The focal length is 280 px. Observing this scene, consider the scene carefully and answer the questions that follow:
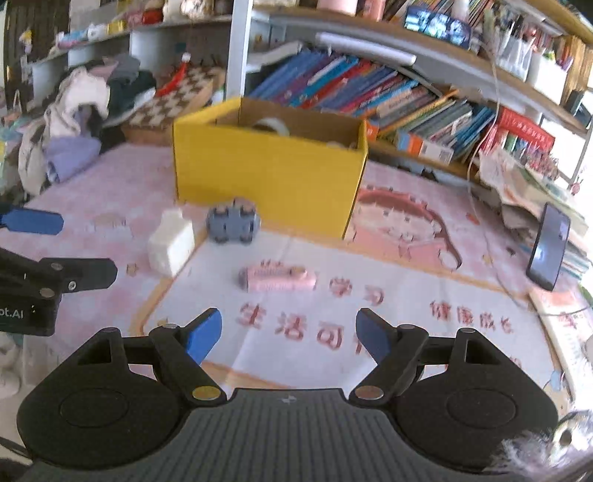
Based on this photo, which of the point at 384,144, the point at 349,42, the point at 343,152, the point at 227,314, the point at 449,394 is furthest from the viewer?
the point at 384,144

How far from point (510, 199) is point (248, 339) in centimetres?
50.8

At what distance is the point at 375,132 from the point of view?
0.586 m

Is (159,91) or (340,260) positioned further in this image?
(159,91)

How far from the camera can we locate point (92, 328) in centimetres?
20.3

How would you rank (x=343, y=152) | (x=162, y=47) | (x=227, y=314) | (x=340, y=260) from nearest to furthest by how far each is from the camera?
(x=227, y=314) < (x=343, y=152) < (x=340, y=260) < (x=162, y=47)

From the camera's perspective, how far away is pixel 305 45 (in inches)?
21.98

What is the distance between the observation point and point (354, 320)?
257 millimetres

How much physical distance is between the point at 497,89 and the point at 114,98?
105.8cm

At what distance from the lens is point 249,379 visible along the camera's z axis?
199 millimetres

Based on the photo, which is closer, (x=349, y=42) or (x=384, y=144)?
(x=349, y=42)

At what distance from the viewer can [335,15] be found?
431 mm

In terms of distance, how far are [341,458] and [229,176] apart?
0.326 metres

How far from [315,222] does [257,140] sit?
12.2 cm

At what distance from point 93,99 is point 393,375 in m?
0.675

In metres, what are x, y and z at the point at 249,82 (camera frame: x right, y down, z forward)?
(-0.101, -0.437, 0.638)

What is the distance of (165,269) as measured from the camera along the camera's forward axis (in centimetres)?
25.9

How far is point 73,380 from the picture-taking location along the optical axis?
0.049 metres

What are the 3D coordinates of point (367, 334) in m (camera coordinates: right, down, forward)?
(0.035, 0.038, 0.115)

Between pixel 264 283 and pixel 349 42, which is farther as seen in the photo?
pixel 349 42

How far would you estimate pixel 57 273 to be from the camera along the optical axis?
0.318 ft

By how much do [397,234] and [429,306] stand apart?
132mm

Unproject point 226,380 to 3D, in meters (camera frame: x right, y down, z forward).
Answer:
(-0.048, 0.104, 0.195)
